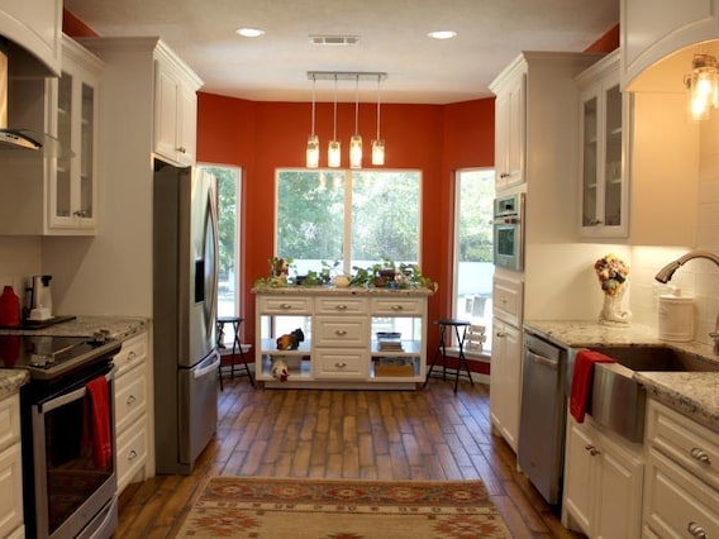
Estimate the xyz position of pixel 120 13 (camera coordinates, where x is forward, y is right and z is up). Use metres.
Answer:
(3.88, -1.48, 1.59)

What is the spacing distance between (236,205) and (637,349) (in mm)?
4275

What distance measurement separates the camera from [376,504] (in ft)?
11.0

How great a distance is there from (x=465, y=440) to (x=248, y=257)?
2.97 meters

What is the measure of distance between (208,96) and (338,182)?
152 cm

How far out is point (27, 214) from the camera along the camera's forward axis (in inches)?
116

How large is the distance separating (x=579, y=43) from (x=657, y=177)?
1758 millimetres

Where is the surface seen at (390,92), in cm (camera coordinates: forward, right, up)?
(598, 29, 167)

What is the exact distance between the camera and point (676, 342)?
3012 millimetres

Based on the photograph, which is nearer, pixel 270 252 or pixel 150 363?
pixel 150 363

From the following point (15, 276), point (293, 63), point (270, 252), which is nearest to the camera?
point (15, 276)

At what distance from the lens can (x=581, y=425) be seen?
9.44 feet

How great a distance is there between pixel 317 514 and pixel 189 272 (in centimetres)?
149

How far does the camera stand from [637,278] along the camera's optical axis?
3706mm

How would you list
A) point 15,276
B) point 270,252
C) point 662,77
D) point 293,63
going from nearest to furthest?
point 662,77, point 15,276, point 293,63, point 270,252

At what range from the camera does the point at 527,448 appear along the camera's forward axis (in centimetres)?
357

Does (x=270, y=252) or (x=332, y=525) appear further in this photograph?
(x=270, y=252)

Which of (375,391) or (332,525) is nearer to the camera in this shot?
(332,525)

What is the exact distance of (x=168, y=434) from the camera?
3.64 m

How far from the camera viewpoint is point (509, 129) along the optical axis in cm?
416

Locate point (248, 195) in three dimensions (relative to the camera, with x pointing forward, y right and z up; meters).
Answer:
(6.28, -1.11, 0.74)

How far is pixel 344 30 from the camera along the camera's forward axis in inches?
166

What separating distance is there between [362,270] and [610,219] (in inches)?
113
